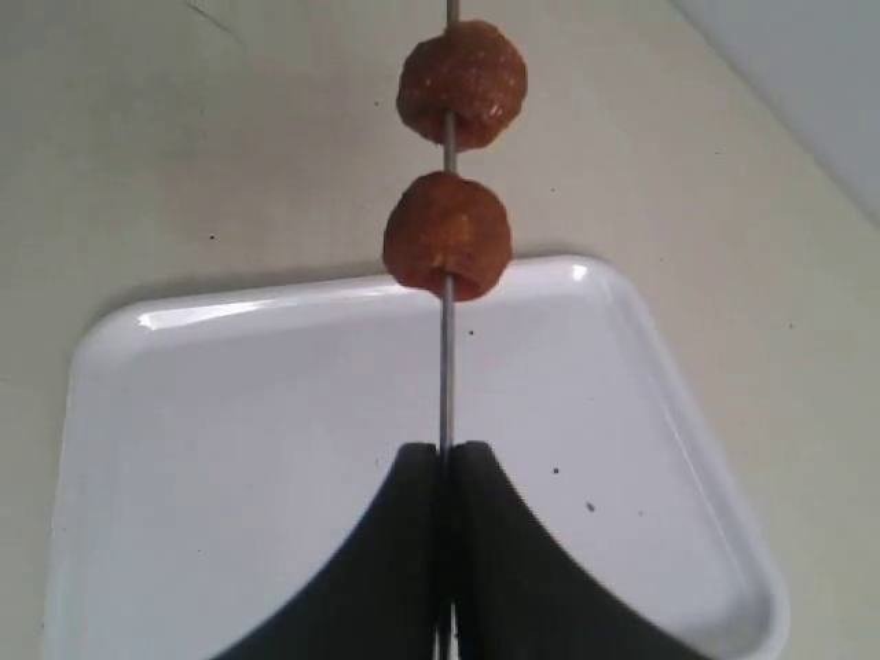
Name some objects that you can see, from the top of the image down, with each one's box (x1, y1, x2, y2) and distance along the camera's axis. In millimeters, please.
1. brown meatball: [396, 21, 528, 151]; 121 mm
2. brown meatball: [382, 172, 512, 301]; 112 mm
3. white tray: [43, 257, 789, 660]; 277 mm

